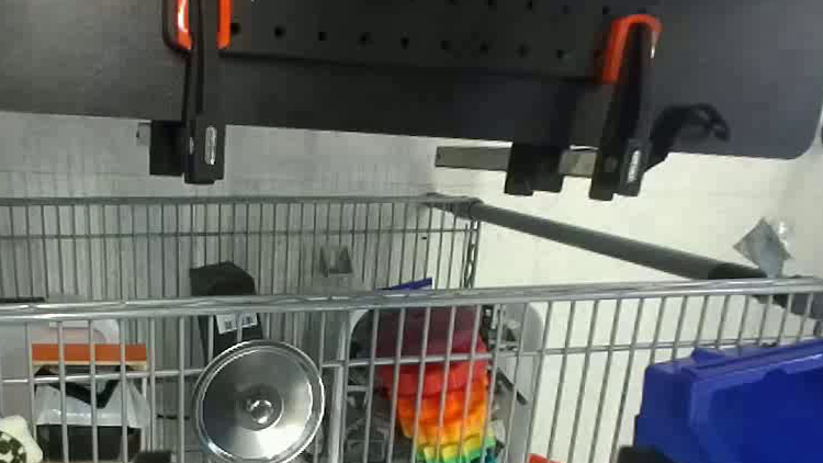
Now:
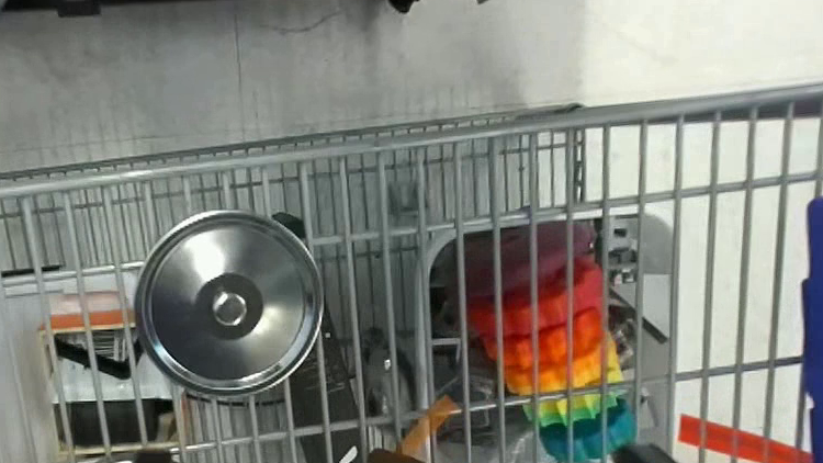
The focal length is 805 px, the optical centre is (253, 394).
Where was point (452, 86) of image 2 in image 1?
[378, 164]
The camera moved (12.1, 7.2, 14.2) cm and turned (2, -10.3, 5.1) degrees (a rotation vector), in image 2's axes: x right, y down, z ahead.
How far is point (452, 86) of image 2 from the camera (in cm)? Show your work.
In image 1: (378, 164)
Lens distortion: small
Without the rotation = (378, 164) rotated by (-2, 10.3, -5.1) degrees = (509, 168)
Shift in y = 168 - 86 = 82 px
Pixels from centre = 168 - 394 = -226 px
Depth = (focal length * move down - pixels from centre * move ahead) / shift = (805 * 7.2 - (-226) * 14.2) / 82 = (5796 - (-3209.2)) / 82 = 9005.2 / 82 = 109.8 cm
